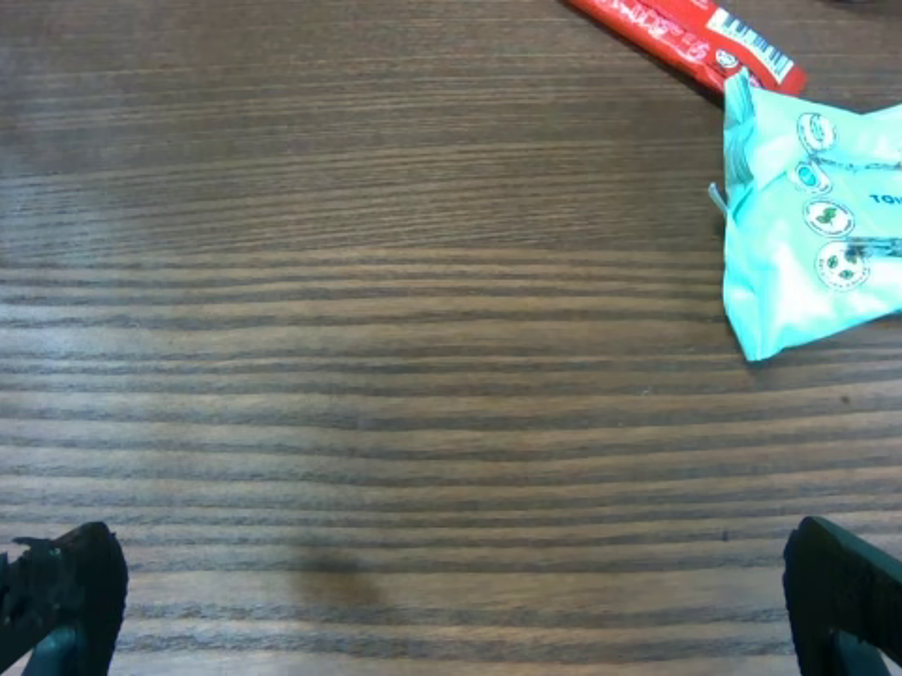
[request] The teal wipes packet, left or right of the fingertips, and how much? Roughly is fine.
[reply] Right 12 centimetres.
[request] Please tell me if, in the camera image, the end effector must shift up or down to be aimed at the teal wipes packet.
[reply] Up.
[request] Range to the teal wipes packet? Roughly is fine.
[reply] 17 centimetres.
